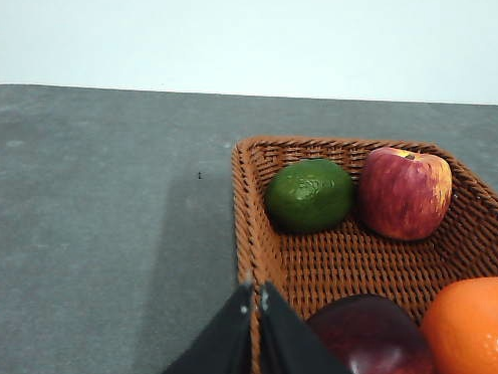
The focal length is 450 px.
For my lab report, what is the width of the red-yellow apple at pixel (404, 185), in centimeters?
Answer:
about 6.8cm
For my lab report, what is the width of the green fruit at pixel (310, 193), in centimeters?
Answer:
about 7.0cm
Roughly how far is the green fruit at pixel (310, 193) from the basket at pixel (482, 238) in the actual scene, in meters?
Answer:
about 0.126m
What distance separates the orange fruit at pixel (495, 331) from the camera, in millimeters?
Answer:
about 212mm
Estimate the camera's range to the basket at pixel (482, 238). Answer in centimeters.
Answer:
about 32.9cm
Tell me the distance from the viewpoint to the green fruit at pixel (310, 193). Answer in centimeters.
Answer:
about 34.3cm
